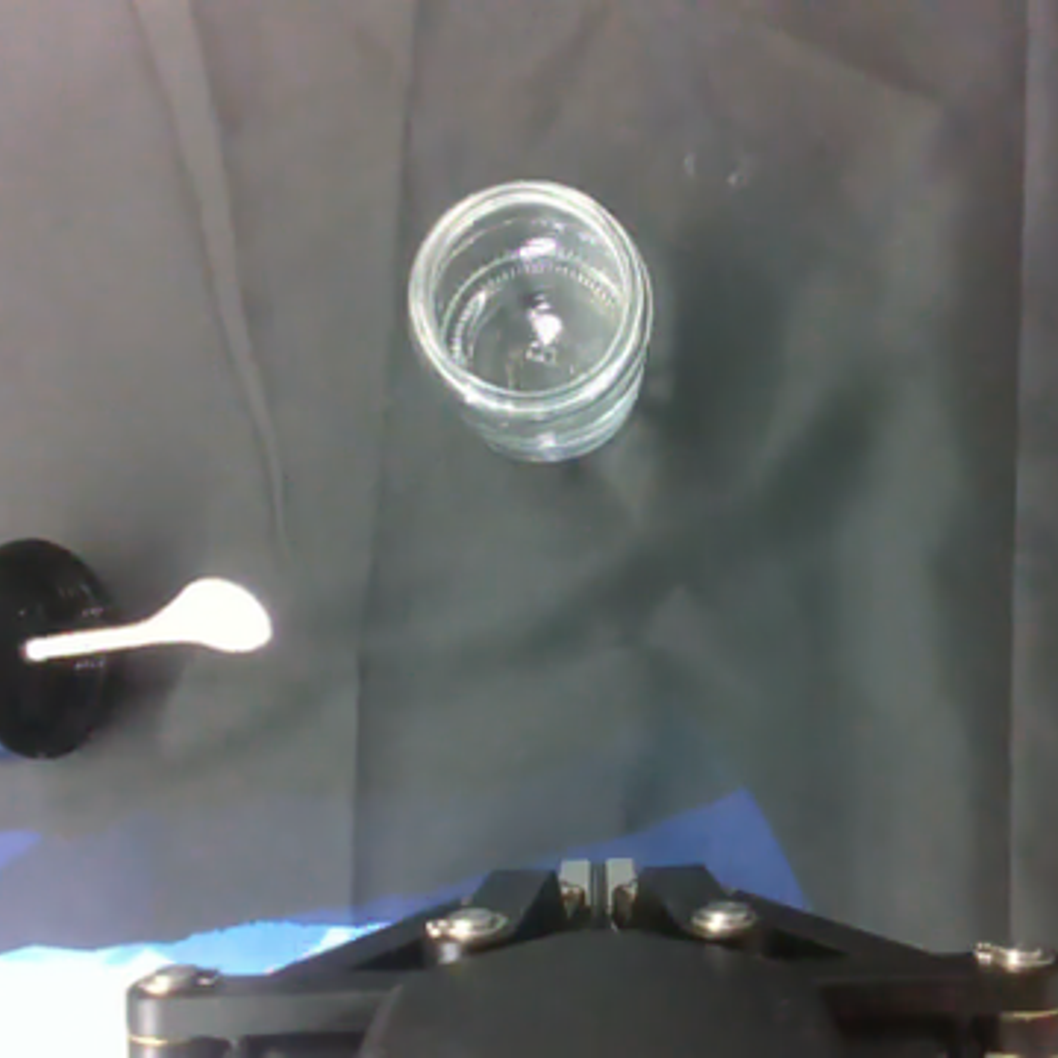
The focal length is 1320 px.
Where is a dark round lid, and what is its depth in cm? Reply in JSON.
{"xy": [36, 592], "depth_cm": 39.3}
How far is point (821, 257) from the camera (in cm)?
43.8
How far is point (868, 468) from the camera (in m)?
0.434
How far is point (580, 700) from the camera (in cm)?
42.7
